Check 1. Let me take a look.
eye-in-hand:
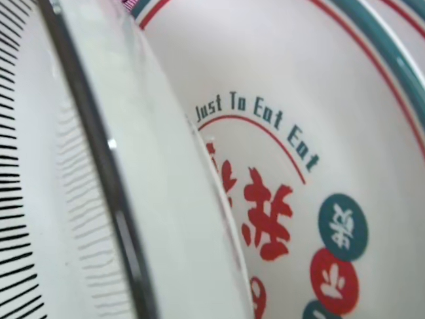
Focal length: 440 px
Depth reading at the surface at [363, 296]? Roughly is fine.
Somewhere near 13 cm.

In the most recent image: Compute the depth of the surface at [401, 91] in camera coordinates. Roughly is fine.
Somewhere near 10 cm.

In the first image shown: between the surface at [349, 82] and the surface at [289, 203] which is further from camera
That would be the surface at [289, 203].

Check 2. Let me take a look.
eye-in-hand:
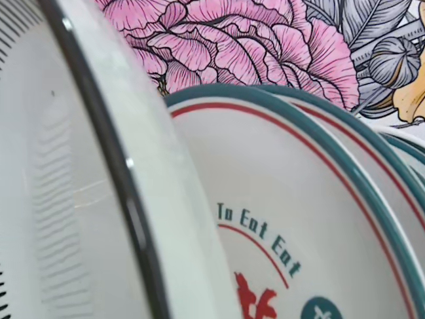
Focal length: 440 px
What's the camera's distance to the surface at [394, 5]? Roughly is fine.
About 41 cm.

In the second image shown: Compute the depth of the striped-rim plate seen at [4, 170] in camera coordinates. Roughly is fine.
19 cm, roughly.

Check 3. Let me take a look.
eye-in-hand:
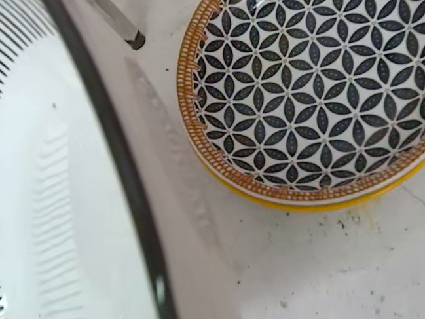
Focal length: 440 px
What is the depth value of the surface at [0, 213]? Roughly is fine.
That's 20 cm.

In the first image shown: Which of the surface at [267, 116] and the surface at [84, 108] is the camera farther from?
Probably the surface at [267, 116].

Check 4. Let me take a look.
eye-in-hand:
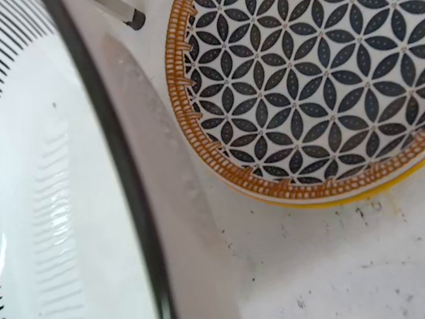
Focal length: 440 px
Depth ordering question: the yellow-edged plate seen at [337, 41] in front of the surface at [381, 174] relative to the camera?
no

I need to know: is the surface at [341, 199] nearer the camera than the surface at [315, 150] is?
yes

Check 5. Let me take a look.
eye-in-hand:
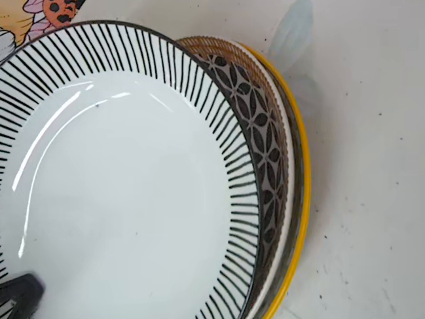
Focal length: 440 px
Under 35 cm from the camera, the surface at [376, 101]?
yes

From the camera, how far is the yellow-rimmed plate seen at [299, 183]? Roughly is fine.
Its depth is about 23 cm.

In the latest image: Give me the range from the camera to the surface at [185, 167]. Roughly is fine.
About 25 cm from the camera.

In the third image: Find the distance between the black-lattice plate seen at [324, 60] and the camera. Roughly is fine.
Around 32 cm.

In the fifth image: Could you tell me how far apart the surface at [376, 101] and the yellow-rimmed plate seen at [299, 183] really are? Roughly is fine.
That's roughly 7 cm.

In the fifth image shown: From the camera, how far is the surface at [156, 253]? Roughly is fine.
Approximately 27 cm.

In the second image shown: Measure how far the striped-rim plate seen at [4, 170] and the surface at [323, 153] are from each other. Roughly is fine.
That's roughly 13 cm.

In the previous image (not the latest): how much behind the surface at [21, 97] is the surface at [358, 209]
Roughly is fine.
That's about 9 cm.

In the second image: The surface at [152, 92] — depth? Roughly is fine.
7 cm, roughly.

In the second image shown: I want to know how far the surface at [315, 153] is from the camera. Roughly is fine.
Around 15 cm.

